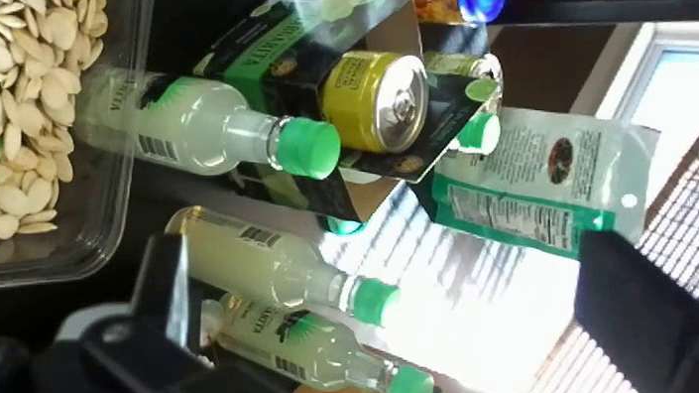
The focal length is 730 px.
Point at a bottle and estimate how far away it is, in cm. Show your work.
Position in the image: (254, 261)
Opposite edges: (269, 304), (290, 233)
Span in the image = √((290 − 269)² + (304 − 233)²) = 74 px
Real span ≈ 4.5 cm
Depth = focal length × real span / span in the image = 730 × 4.5 / 74 = 44.4 cm
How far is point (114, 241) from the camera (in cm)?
37.2
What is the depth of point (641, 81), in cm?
203.8
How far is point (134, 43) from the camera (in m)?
0.367
